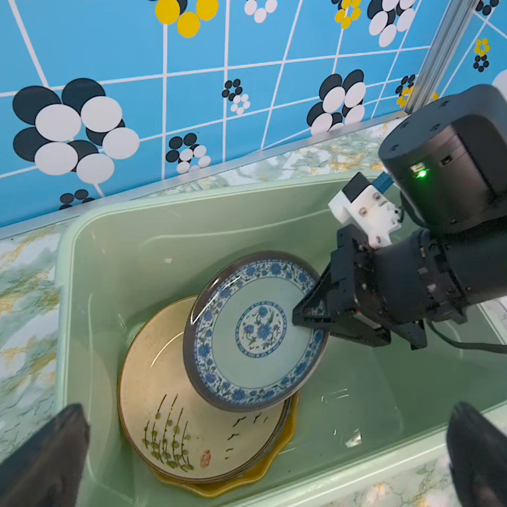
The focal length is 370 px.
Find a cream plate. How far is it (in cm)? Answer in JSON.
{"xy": [200, 443], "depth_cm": 37.5}
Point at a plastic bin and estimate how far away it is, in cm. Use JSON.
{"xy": [142, 252], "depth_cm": 38.5}
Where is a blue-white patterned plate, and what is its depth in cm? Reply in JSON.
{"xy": [251, 356], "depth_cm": 35.7}
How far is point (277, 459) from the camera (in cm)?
40.6
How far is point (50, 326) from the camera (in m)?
0.464
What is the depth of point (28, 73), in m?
0.459
